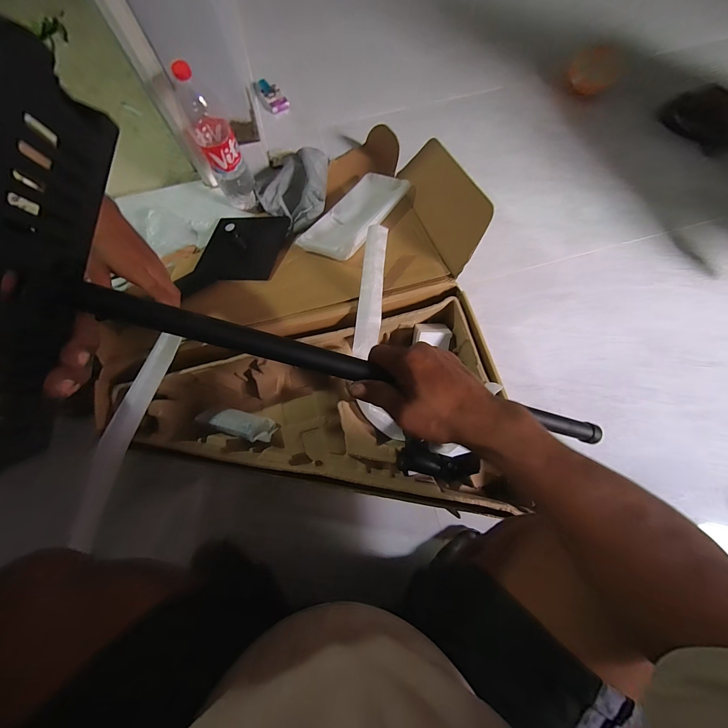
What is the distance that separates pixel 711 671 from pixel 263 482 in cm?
62.5

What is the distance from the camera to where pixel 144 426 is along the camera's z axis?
0.583 meters

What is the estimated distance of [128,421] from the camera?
1.873 feet

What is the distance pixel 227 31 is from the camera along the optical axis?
0.621 meters

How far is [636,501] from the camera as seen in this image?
0.763 feet

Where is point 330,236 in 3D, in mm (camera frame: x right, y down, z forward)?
(-79, -297, 743)

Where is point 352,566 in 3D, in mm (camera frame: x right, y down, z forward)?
(-25, 417, 655)

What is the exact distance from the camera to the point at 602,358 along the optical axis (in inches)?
29.09

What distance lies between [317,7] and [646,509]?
1819 mm

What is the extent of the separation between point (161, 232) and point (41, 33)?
1.076m

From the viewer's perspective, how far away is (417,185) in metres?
0.810

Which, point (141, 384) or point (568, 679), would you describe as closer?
point (568, 679)

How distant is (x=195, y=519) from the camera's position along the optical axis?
0.630 m

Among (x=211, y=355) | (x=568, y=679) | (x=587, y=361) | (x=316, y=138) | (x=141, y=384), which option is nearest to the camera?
(x=568, y=679)

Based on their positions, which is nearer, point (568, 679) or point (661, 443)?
point (568, 679)

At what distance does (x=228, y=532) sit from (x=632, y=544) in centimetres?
64.2

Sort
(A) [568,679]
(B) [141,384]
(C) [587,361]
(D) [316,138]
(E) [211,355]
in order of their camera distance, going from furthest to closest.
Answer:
(D) [316,138]
(C) [587,361]
(E) [211,355]
(B) [141,384]
(A) [568,679]

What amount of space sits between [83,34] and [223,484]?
178.3cm

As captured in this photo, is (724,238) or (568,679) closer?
(568,679)

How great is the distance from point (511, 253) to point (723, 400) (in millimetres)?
563

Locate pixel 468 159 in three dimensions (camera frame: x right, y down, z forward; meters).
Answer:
(0.294, -0.574, 0.895)

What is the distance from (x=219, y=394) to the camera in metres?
0.704

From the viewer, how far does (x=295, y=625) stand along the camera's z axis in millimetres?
335
